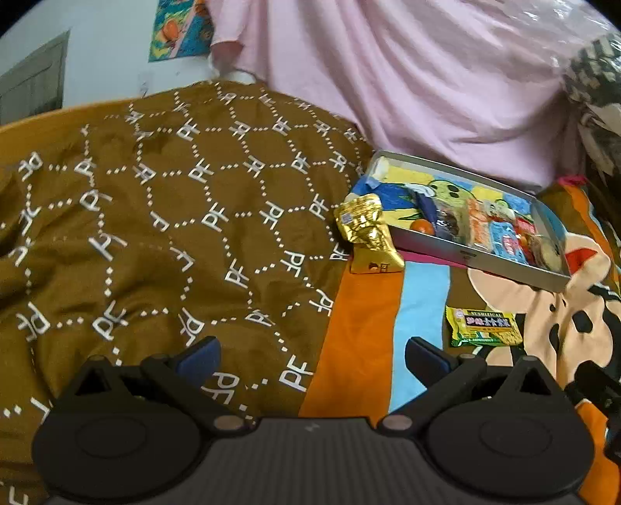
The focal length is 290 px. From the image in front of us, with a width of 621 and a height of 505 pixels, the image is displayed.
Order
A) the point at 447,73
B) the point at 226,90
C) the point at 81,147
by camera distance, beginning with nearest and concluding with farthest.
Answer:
1. the point at 81,147
2. the point at 226,90
3. the point at 447,73

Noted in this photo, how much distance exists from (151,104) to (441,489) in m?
0.502

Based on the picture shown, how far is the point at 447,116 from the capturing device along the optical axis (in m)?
0.503

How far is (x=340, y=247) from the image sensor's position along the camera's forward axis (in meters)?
0.392

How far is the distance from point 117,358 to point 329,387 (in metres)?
0.165

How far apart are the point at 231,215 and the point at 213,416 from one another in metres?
0.293

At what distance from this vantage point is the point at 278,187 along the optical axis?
14.77 inches

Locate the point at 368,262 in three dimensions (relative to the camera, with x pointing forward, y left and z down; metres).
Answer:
(0.343, -0.067, -0.008)

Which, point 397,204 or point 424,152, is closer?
point 397,204

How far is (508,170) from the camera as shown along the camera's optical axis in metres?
0.513

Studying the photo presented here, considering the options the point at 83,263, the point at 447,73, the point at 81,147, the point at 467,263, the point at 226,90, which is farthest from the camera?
the point at 447,73

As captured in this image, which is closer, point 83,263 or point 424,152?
point 83,263

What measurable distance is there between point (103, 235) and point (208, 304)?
0.117 m

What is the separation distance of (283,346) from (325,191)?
9.89 inches

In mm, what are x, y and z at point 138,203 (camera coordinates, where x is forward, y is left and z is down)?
(261, 187, -70)

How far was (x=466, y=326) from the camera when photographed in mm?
302

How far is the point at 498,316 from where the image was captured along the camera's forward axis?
12.30 inches

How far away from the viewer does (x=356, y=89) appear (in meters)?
0.486

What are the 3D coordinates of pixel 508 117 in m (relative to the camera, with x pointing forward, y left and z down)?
(0.469, -0.439, -0.342)

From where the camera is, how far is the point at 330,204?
1.337 ft

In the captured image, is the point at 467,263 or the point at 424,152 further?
the point at 424,152

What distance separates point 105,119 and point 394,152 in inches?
20.19

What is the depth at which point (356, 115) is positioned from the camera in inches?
20.60
